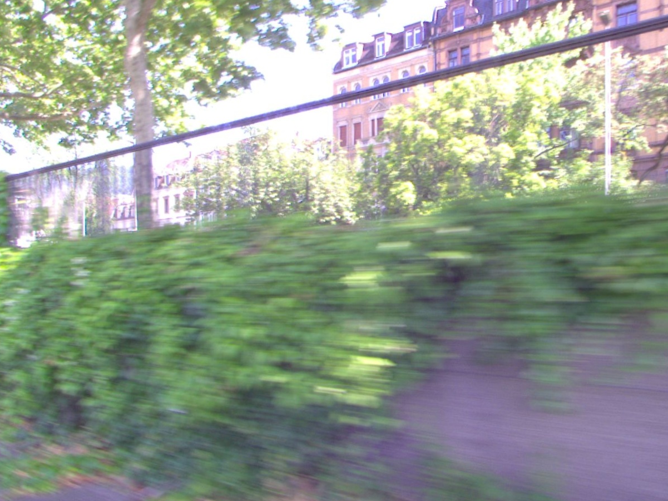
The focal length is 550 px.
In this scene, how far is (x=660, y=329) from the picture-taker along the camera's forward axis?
240cm

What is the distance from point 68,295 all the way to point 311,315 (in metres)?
2.53

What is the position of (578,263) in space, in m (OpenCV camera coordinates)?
(1.19, 0.06, 2.54)

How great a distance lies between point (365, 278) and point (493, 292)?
791mm

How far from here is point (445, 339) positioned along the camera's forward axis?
2.96m

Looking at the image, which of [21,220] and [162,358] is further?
[21,220]

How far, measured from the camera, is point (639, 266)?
231 centimetres

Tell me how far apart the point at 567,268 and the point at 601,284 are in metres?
0.19

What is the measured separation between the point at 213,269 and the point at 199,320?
37 centimetres

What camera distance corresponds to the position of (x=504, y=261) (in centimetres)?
264

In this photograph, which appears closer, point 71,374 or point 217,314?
point 217,314

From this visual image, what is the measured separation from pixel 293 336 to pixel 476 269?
42.7 inches

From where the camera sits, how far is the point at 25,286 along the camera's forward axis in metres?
5.47

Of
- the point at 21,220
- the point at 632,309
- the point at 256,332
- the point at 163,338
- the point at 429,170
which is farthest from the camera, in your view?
the point at 21,220

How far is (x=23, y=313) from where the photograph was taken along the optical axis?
5030 mm

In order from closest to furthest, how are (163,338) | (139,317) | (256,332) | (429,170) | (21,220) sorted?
1. (256,332)
2. (429,170)
3. (163,338)
4. (139,317)
5. (21,220)

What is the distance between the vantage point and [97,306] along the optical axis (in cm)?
461

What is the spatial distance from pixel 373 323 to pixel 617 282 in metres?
1.17

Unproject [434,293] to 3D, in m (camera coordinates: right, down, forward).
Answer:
(0.54, 0.22, 2.89)

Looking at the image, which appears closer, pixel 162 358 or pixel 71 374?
pixel 162 358

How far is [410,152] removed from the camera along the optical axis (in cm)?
350

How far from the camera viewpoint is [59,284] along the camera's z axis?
4847 mm

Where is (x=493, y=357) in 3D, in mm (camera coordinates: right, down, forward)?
(867, 558, 2857)
